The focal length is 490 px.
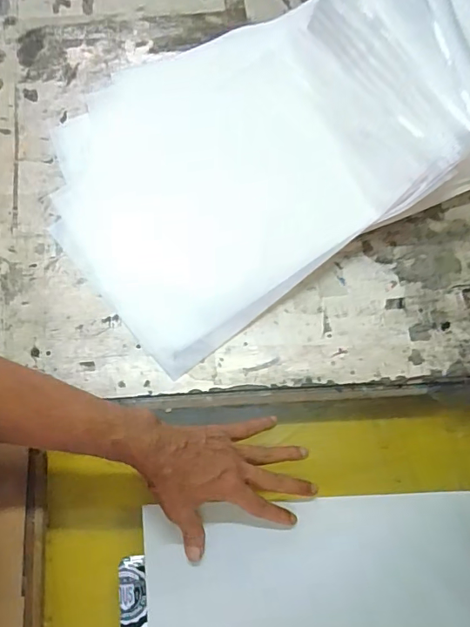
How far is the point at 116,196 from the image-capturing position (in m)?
0.608

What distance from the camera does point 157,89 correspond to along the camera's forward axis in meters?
0.671

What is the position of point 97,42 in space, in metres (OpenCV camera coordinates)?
(-0.200, -0.370, 0.719)

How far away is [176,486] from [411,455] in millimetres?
286

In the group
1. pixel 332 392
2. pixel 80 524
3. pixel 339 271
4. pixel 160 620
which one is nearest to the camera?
pixel 160 620

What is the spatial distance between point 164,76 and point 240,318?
1.125ft

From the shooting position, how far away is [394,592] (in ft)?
1.482

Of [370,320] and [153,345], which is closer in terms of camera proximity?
[153,345]

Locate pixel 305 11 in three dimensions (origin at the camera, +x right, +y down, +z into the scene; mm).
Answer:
(70, -345, 666)

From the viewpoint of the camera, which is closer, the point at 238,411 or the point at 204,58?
the point at 238,411

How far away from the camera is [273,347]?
56.6 cm

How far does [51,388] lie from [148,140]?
37.8 centimetres

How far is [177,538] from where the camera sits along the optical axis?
1.497 ft

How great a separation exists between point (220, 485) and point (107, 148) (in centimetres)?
44.5

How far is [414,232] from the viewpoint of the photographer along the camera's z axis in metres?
0.650

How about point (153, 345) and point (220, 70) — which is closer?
point (153, 345)

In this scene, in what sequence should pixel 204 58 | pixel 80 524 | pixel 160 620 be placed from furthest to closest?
1. pixel 204 58
2. pixel 80 524
3. pixel 160 620

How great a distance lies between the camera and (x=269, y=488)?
18.66 inches

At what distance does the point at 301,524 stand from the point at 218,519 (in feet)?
0.270

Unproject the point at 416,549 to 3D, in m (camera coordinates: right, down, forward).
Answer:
(0.167, 0.228, 0.475)

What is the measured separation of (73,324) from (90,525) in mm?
229

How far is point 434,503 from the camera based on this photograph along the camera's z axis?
50.4 centimetres

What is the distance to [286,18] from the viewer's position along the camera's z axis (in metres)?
0.684
